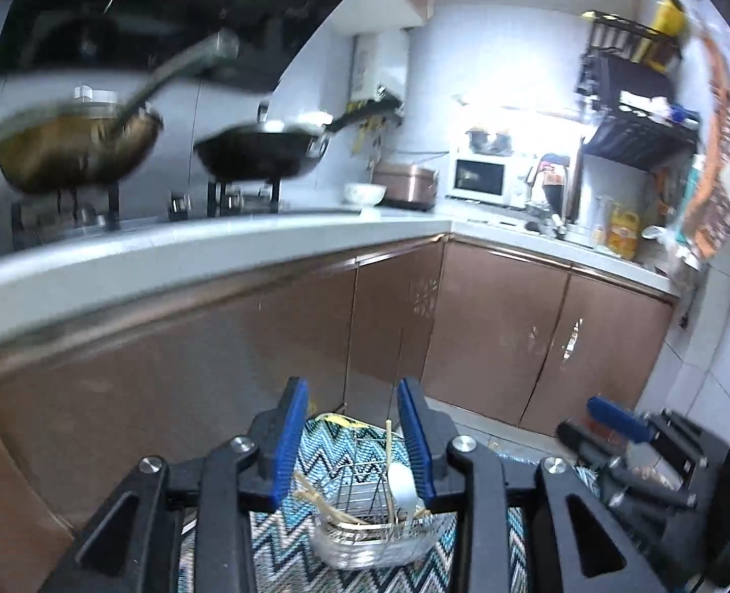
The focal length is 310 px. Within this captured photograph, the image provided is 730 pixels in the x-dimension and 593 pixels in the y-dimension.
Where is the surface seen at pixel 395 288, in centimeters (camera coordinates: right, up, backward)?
(7.3, 1.8, -74.2)

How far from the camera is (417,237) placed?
0.789 m

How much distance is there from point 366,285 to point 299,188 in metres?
0.740

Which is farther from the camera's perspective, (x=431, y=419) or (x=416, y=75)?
(x=416, y=75)

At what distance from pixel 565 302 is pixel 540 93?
3.681 feet

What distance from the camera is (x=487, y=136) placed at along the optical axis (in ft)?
4.379

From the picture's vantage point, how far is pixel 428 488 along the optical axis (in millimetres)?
69

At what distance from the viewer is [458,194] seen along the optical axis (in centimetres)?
149.7

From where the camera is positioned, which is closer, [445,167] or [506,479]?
[506,479]

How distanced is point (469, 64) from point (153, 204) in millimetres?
1647

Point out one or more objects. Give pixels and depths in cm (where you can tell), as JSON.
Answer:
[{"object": "clear utensil holder", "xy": [372, 535]}, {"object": "pale spoon", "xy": [401, 484], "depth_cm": 25.6}, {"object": "zigzag-patterned cloth", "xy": [368, 591]}]

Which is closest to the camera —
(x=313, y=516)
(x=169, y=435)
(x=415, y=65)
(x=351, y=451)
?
(x=169, y=435)

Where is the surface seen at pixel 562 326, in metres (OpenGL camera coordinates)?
(0.674, -0.097, -0.905)

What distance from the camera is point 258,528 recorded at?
294mm

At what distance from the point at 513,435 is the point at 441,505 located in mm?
1256

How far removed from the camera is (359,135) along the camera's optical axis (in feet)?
4.567

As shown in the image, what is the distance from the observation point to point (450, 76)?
1.353 m

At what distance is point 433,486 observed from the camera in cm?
6.8
